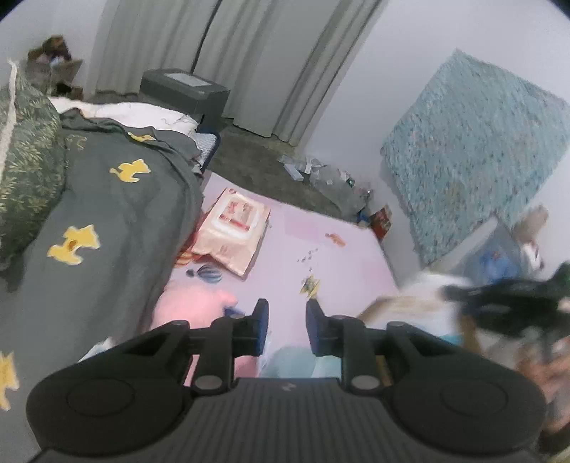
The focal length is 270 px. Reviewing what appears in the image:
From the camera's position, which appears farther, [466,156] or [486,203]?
[466,156]

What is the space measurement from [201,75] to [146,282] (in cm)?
220.0

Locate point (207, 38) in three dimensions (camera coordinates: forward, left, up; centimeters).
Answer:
(165.4, 66.9, 168.2)

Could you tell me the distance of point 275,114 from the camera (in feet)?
6.93

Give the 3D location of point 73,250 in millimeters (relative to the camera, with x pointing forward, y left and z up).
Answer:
(249, 263, -10)

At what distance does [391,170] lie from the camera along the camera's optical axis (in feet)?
5.87

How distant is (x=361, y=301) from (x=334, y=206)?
4.457ft

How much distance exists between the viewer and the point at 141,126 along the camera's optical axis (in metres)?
0.52

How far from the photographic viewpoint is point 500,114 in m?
0.93

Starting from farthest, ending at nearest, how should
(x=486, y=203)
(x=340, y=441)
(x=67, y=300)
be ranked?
(x=486, y=203) → (x=67, y=300) → (x=340, y=441)

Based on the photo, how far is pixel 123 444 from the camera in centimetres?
3.3

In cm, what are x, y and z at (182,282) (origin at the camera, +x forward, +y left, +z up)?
(40.2, 16.9, -6.2)

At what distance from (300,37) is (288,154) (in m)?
1.02

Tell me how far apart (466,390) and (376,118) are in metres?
2.14

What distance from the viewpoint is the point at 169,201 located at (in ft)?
1.37

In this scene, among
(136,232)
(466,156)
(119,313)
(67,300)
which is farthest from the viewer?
(466,156)

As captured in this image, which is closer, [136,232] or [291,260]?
[136,232]

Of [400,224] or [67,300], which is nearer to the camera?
[67,300]

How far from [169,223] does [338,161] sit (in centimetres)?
194.9

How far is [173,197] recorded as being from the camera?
0.43 m

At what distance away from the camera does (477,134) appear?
1094 mm

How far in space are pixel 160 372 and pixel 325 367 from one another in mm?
276

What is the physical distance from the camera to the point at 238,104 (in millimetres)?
2055
